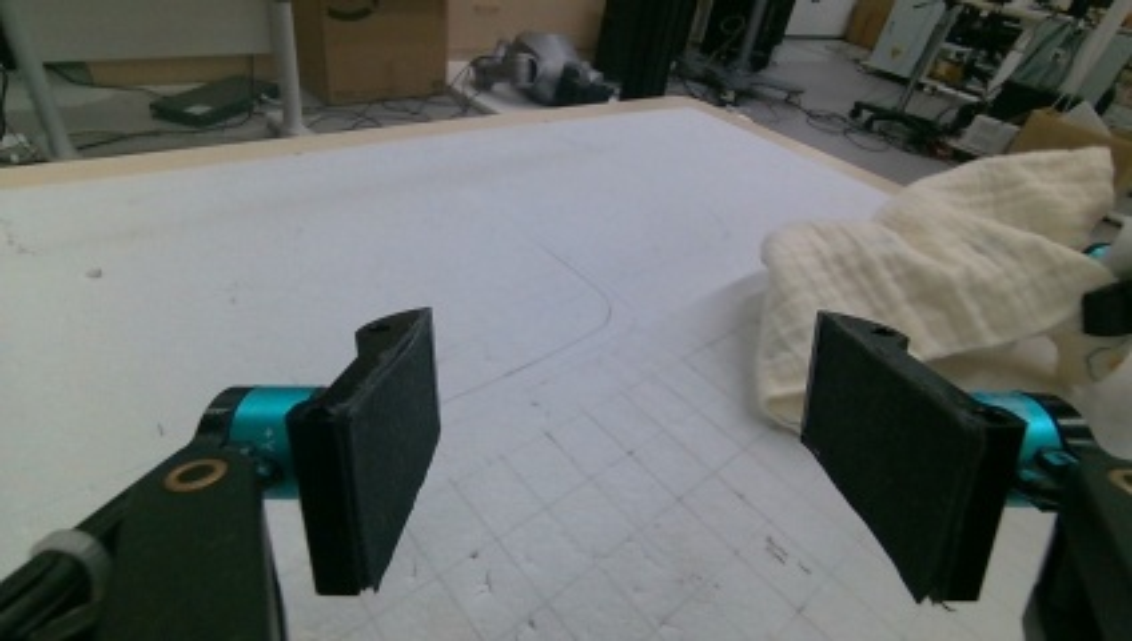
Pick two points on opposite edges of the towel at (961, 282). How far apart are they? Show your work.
True size ≈ 14.2 cm
Opposite edges: (762, 314), (1094, 261)
Size in pixels = √((1094 − 762)² + (314 − 261)²) = 336 px
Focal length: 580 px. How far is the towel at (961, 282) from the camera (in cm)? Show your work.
Depth = focal length × true size / size in pixels = 580 × 14.2 / 336 = 24.5 cm
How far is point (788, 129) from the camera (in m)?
2.85
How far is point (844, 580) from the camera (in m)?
0.18
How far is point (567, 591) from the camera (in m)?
0.17
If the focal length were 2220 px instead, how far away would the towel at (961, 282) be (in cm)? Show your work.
Depth = focal length × true size / size in pixels = 2220 × 14.2 / 336 = 93.8 cm
